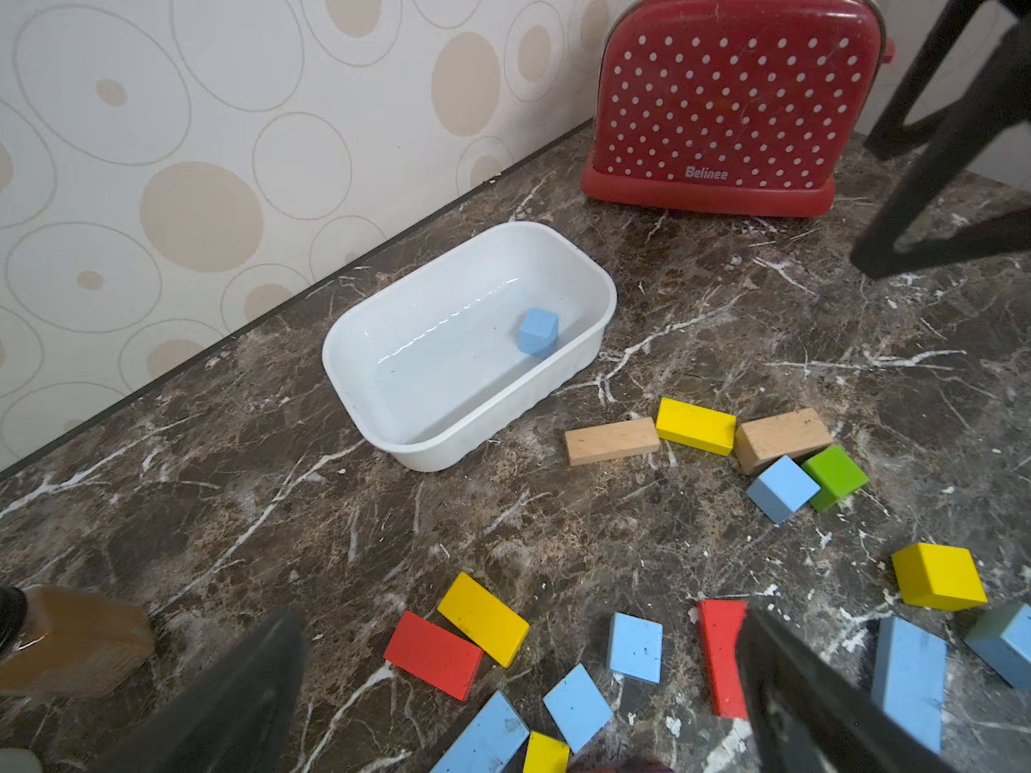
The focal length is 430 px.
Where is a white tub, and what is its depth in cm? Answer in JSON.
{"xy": [430, 372], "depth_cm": 42.5}
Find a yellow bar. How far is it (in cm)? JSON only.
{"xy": [490, 623], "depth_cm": 29.3}
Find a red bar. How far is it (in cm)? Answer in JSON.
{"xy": [430, 653], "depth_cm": 28.6}
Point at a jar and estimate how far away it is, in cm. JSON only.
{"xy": [43, 639], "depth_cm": 24.9}
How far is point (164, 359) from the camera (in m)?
0.481
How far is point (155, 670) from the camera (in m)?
0.309
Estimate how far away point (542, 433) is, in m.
0.382
